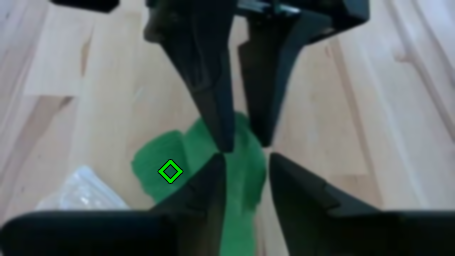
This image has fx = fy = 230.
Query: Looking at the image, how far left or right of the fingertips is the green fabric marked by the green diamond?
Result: Probably 45 mm to the left.
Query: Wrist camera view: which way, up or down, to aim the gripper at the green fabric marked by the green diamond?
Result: The gripper should go down.
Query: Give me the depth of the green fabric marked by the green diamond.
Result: Its depth is about 142 mm.
